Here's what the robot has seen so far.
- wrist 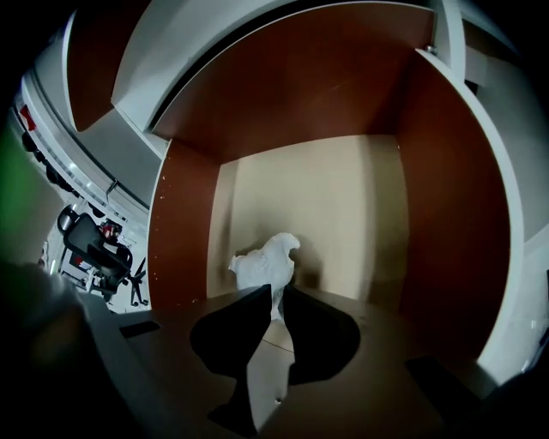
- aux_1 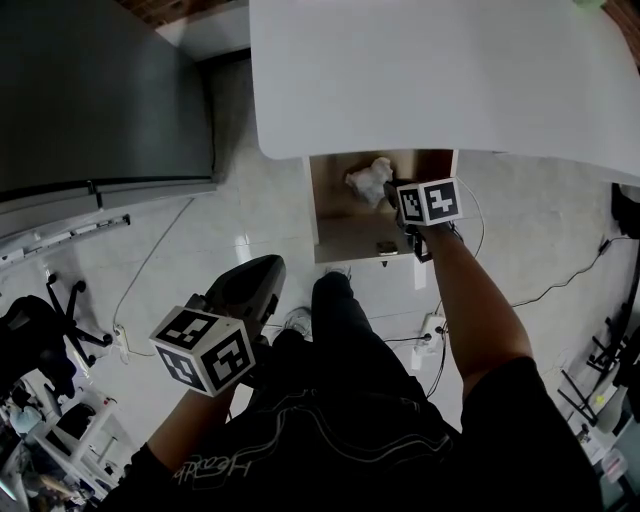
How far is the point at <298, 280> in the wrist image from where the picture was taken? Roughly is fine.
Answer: 15 centimetres
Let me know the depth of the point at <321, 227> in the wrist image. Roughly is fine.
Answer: 15 centimetres
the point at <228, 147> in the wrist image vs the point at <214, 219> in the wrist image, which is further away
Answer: the point at <214, 219> in the wrist image
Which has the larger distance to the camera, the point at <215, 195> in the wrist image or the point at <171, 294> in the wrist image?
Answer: the point at <215, 195> in the wrist image
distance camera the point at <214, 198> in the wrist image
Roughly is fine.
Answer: 23 centimetres
